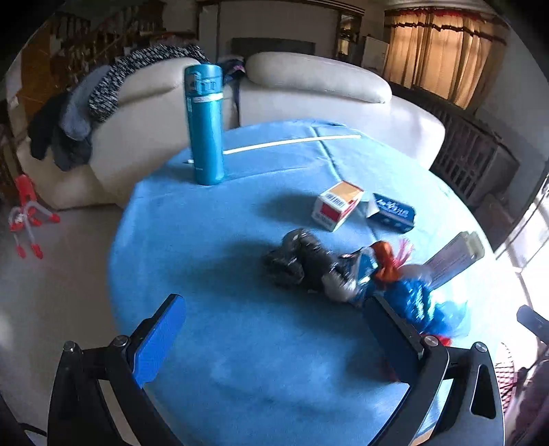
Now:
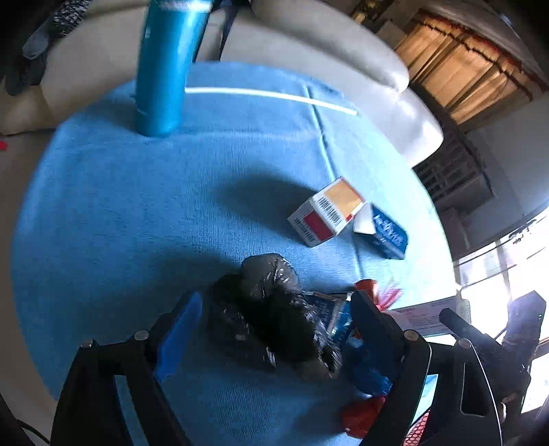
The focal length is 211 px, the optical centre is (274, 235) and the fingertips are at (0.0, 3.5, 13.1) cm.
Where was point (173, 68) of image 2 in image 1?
[212, 138]
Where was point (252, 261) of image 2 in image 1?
[287, 236]
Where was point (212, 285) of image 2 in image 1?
[264, 258]
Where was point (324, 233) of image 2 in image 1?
[335, 215]
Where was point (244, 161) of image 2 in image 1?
[275, 188]
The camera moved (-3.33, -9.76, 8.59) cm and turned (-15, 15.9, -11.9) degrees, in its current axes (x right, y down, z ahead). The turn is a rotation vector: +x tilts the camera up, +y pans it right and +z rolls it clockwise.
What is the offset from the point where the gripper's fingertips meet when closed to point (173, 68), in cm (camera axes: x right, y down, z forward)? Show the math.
In image 1: (212, 138)
Lens distortion: too large to triangulate
Depth by eye ~ 14.8 cm
Right of the camera ~ -10.5 cm
Down from the camera ~ -17.4 cm
Offset = (right, down, depth) - fingertips = (-10.5, -17.4, 14.8) - (0.0, 3.5, 13.1) = (-10.5, -20.9, 1.7) cm
Is that point where the fingertips would close? no
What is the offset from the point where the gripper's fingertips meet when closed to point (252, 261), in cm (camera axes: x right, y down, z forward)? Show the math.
In image 1: (287, 236)
Lens distortion: small
With the camera's turn undone = (287, 236) rotated by (15, -15.9, 11.9) degrees = (233, 175)
Shift in y = 175 - 261 = -86 px
Pixels from centre = 175 - 235 = -60 px
Depth = (focal length * move down - pixels from centre * move ahead) / shift = (211 * (-9.76) - (-60) * 8.59) / (-86) = (-2059.36 - (-515.4)) / (-86) = -1543.96 / (-86) = 18.0 cm
Right of the camera = (x - centre x) * depth / focal length = (252 - 274) * 18.0 / 211 = -1.9 cm
Down from the camera = (y - centre y) * depth / focal length = (261 - 235) * 18.0 / 211 = 2.2 cm
Offset = (right, down, depth) - fingertips = (-1.9, 2.2, 18.0) - (0.0, 3.5, 13.1) = (-1.9, -1.3, 4.9) cm
Is that point where the fingertips would close? no
